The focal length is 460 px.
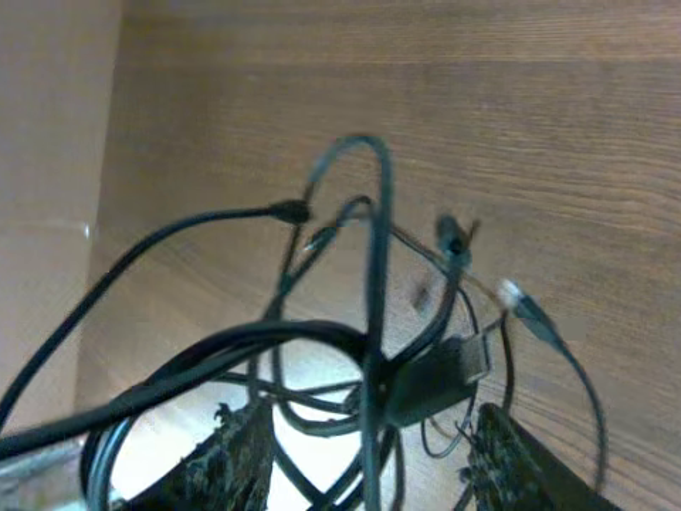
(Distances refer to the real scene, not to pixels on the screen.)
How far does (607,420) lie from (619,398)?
17mm

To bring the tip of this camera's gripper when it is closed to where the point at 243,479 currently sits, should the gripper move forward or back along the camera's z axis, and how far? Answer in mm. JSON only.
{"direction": "back", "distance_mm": 18}

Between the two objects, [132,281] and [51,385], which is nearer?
[132,281]

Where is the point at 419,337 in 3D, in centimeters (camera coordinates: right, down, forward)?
(6.3, 6.5, 36.2)

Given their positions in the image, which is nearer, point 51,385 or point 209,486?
point 209,486

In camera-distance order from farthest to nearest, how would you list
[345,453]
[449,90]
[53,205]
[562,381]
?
[53,205] → [345,453] → [449,90] → [562,381]

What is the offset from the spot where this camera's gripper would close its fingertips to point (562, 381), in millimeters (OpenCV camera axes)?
(145, 52, 210)

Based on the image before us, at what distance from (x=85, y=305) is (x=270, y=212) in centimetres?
50.3

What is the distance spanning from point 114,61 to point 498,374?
784 mm

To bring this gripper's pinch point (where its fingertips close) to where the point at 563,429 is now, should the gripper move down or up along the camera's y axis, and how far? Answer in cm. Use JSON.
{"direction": "down", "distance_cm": 8.5}

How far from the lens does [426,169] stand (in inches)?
15.04

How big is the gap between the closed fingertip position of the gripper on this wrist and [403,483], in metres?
0.34

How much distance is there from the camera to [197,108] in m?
0.62

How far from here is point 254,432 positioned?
8.1cm

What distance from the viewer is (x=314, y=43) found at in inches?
18.76

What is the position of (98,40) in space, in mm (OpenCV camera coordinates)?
(-386, -345, 766)

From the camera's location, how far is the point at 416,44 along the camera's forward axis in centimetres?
39.2

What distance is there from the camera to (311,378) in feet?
1.53

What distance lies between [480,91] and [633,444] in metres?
0.27

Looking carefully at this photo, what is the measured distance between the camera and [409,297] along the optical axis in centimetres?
39.0

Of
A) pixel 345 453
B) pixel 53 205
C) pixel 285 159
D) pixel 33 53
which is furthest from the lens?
pixel 53 205

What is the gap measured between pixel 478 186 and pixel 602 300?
0.12 metres

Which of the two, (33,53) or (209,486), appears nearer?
(209,486)

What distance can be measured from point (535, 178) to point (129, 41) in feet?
2.32

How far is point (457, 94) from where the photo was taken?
36.4 cm

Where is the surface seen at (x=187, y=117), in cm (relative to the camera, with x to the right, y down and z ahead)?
(-20.3, -18.6, 63.6)

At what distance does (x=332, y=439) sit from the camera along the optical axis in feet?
1.47
